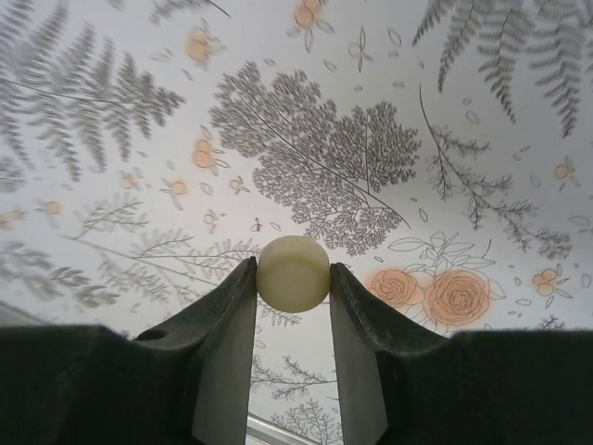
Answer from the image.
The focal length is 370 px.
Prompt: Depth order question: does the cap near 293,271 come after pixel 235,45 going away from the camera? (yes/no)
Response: No

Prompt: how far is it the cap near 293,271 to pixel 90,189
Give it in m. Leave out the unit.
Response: 0.166

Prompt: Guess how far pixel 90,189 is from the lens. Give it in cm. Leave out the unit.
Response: 23.1

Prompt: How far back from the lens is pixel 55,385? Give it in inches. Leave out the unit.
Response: 1.2

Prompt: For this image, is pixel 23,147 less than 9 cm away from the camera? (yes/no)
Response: No

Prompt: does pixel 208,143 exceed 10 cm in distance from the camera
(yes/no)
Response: Yes

